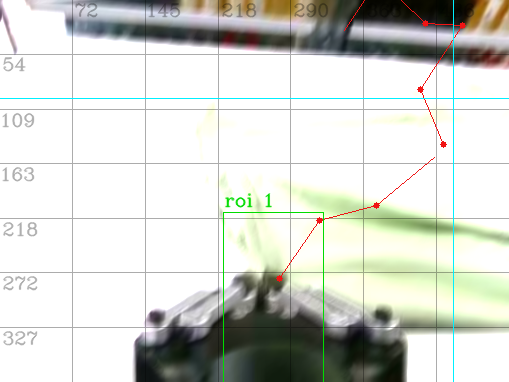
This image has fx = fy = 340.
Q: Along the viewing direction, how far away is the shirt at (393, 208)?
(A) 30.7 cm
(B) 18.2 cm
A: (A)
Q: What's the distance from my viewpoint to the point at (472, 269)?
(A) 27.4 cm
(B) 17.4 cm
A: (A)
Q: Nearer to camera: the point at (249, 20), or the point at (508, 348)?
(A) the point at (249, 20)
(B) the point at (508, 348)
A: (B)
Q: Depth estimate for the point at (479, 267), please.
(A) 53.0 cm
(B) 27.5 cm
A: (B)
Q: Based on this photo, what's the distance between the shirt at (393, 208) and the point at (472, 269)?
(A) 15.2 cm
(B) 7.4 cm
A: (B)
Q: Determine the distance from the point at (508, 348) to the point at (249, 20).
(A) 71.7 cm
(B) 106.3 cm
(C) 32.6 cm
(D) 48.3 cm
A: (B)
